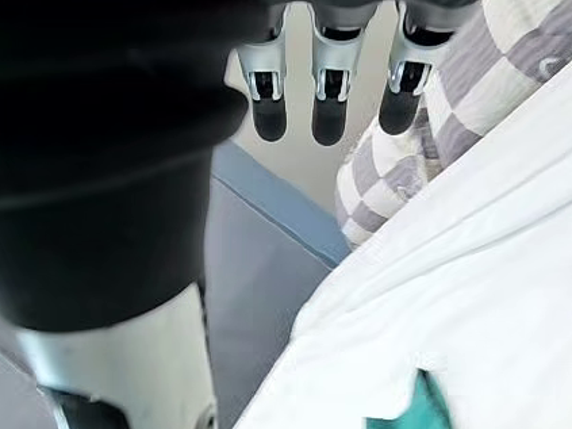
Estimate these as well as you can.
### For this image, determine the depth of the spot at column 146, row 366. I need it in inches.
2.5 inches

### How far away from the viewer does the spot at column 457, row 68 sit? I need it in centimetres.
67.8 centimetres

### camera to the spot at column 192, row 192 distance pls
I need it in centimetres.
6.0 centimetres

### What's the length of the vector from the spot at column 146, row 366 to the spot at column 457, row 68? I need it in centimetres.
73.5 centimetres

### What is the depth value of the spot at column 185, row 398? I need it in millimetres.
71 millimetres

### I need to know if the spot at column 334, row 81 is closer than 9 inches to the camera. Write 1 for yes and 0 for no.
1

